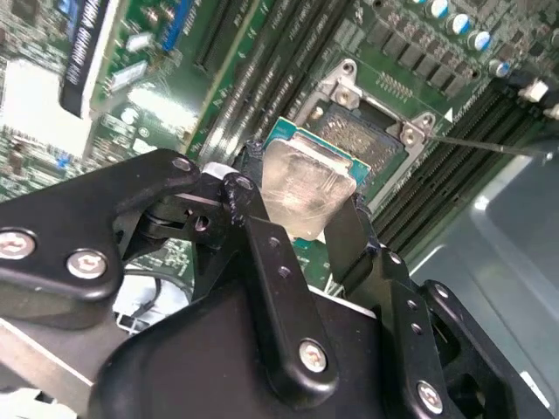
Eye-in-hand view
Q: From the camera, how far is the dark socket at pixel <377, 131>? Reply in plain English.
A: It's roughly 197 millimeters from the lens.
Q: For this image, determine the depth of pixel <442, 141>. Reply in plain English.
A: Around 203 millimeters.
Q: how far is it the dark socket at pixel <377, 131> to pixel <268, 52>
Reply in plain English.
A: Around 74 millimeters, point to point.
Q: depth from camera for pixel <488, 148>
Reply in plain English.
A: I'd say 205 millimeters.
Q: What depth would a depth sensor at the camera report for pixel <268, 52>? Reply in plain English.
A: 177 millimeters, roughly.
